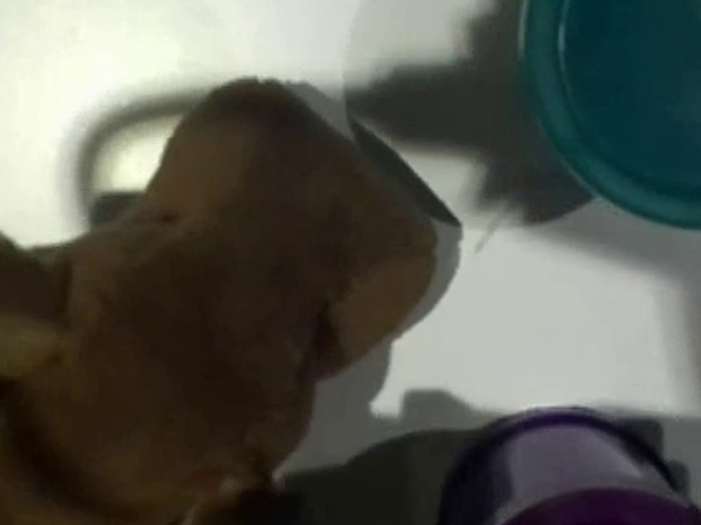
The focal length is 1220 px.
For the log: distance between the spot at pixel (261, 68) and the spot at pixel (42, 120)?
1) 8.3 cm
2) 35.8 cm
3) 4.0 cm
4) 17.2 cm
3
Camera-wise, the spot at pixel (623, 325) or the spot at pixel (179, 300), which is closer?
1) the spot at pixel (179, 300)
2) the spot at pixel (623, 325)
1
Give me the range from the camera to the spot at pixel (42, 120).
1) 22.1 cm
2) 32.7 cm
1
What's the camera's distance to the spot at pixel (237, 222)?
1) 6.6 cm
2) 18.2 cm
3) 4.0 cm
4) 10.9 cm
2
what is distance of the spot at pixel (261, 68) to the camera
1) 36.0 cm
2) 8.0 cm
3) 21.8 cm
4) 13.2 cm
3
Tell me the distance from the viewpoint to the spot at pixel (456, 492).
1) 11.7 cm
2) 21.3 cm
2
